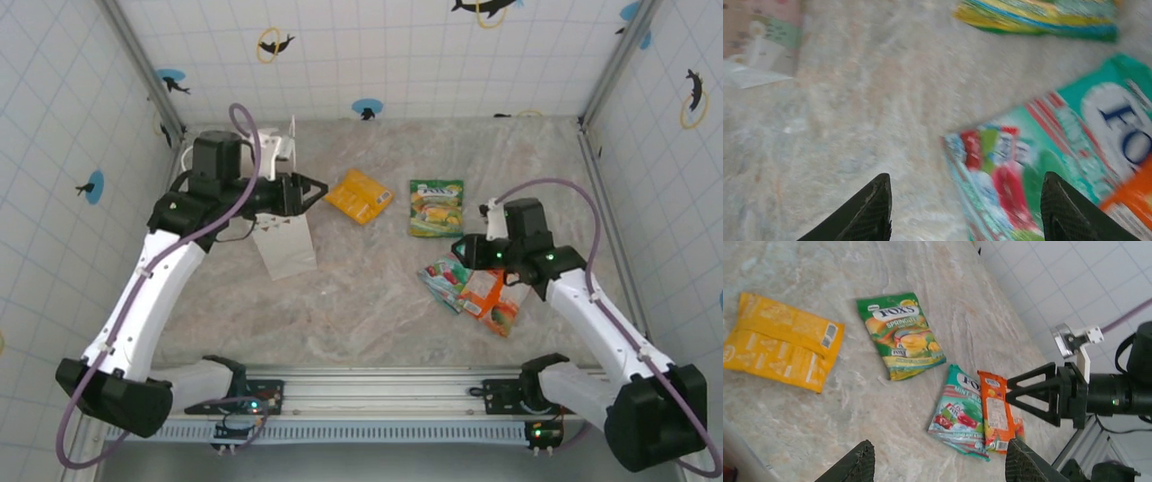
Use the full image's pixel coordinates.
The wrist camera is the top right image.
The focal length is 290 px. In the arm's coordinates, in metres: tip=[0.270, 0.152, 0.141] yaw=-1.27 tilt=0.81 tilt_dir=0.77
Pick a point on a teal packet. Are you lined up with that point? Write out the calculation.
Teal packet: at (1054, 148)
Going straight down, the gripper lands at: (1035, 172)
Offset right in the picture ≈ 0.013 m
Offset up in the picture ≈ 0.015 m
Picture right, in the arm's axes = (cos(yaw), sin(yaw)) = (cos(-1.27), sin(-1.27)) = (0.296, -0.955)
Picture up, in the arm's axes = (-sin(yaw), cos(yaw)) = (0.955, 0.296)
Move = offset right × picture right + offset up × picture up = 0.013 × (0.296, -0.955) + 0.015 × (0.955, 0.296) = (0.018, -0.008) m
Target = tip + move = (0.270, 0.152) + (0.018, -0.008) = (0.288, 0.144) m
Distance to move = √(0.018² + (-0.008)²) = 0.01970 m
Lined up (within 0.02 m)? 0.01970 < 0.02, so yes
